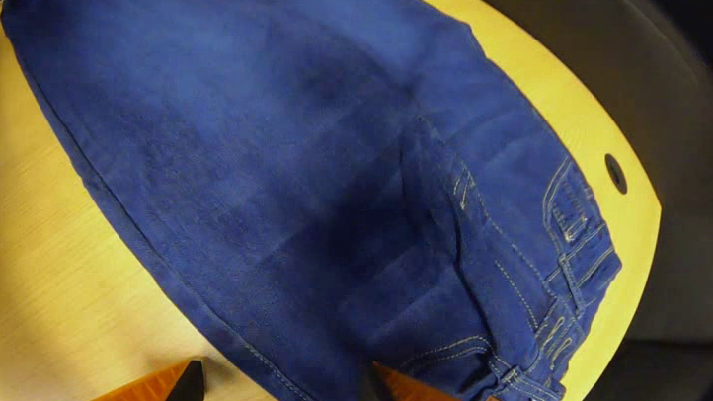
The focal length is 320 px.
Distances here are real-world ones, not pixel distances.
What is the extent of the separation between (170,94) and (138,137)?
0.038m

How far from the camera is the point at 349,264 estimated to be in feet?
0.525

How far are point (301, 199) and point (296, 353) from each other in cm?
8.9

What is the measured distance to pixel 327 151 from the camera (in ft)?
0.576

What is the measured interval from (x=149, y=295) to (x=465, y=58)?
32.4 cm

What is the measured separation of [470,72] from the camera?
25.5 centimetres

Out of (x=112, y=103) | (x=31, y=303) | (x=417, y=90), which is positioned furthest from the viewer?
(x=417, y=90)

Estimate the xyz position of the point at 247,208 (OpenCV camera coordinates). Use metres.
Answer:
(-0.054, 0.004, 0.150)

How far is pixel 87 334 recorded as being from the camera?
0.334 feet

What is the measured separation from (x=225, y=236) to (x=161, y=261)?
3.5 centimetres

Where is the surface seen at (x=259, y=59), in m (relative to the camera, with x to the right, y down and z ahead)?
(-0.058, -0.110, 0.187)

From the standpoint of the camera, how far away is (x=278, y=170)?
16.2 cm

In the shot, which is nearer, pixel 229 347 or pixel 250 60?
pixel 229 347

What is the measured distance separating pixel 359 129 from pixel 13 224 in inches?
8.89

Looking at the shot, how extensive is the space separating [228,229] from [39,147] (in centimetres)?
14.7

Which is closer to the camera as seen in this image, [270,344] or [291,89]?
[270,344]

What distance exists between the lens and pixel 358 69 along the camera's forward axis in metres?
0.213

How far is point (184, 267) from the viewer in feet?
0.428

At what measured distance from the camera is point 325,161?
0.568 feet

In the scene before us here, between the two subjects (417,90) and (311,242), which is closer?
(311,242)

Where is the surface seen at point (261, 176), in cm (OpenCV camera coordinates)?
(-4.9, -1.5, 15.8)

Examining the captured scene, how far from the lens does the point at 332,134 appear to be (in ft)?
0.592

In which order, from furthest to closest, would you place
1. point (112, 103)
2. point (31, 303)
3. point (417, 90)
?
point (417, 90) > point (112, 103) > point (31, 303)
